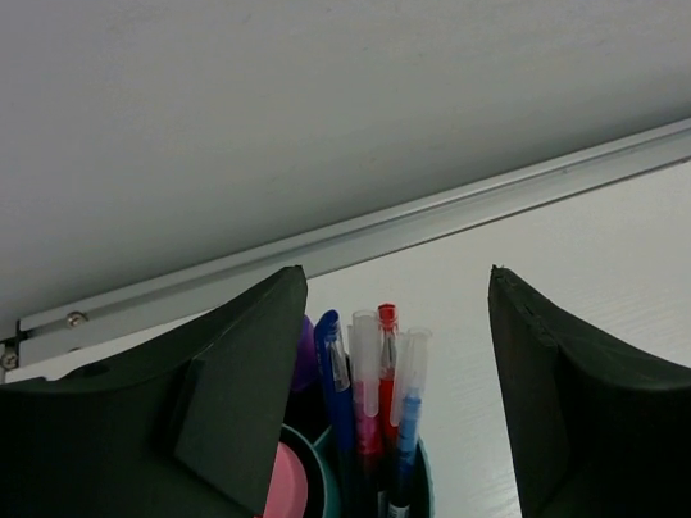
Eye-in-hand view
Left/right offset of the red pen at (389, 318) with respect to the end effector?
From here, 0.4 cm left.
How much further along its pointing direction must the tool tip go to reach the level of the red pen at (389, 318)?
2.6 cm from the fingertips.
